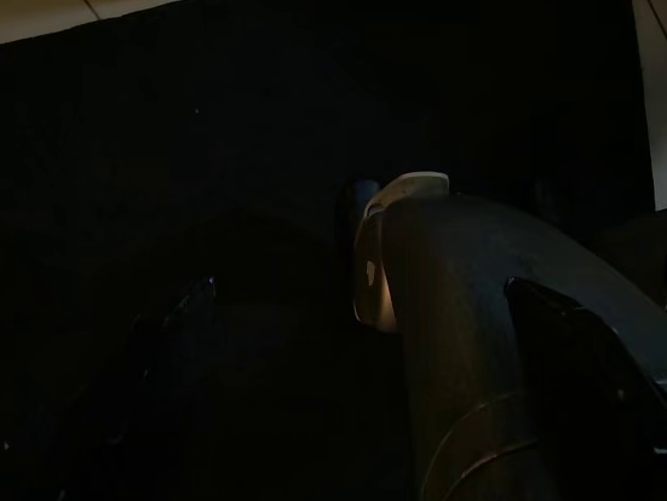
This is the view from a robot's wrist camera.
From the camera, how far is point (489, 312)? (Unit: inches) ~5.2 inches.
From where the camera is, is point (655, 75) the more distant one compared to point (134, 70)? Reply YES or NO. YES.
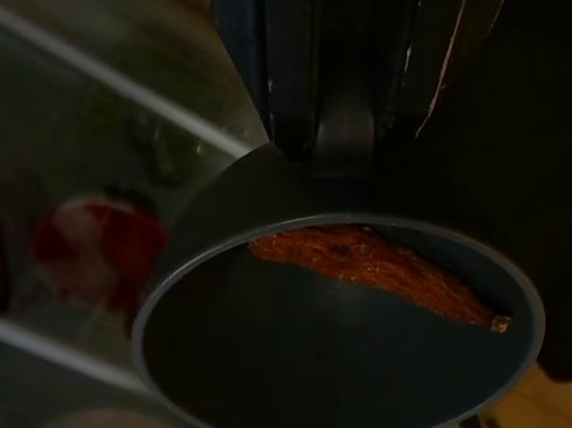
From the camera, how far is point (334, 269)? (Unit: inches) ~6.3 inches.
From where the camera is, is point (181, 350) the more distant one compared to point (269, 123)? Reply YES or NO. YES.
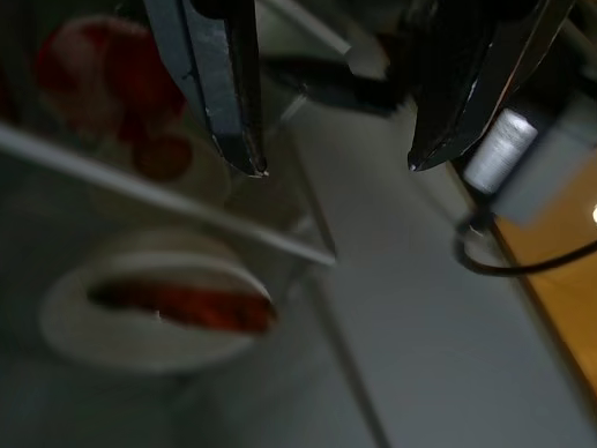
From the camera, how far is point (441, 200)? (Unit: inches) ~13.9 inches.
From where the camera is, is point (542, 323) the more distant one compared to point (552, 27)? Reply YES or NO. YES.
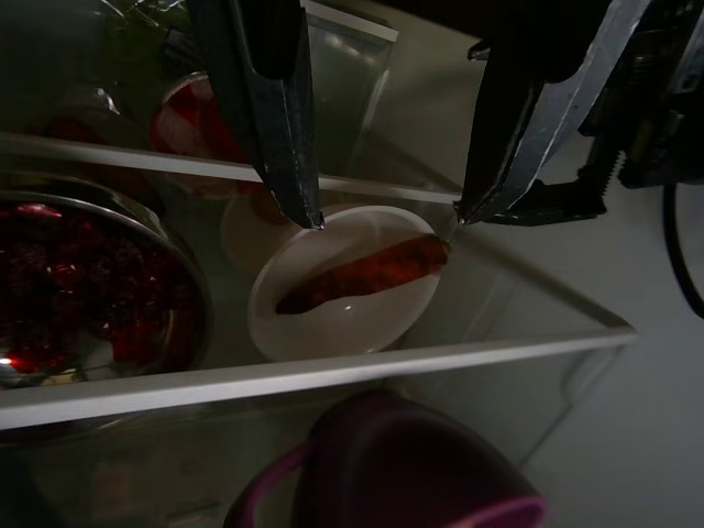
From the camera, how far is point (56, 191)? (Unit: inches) ~8.7 inches.
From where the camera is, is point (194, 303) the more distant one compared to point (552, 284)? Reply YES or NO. NO.
